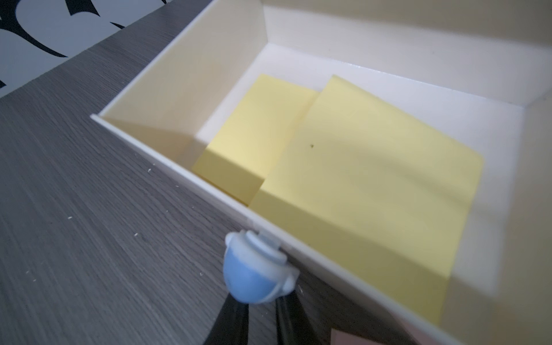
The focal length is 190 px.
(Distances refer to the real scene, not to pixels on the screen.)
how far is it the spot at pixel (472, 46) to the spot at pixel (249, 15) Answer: approximately 17 cm
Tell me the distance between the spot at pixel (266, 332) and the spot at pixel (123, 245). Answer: approximately 12 cm
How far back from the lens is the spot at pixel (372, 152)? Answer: approximately 12 cm
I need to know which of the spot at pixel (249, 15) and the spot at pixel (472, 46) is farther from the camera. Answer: the spot at pixel (249, 15)
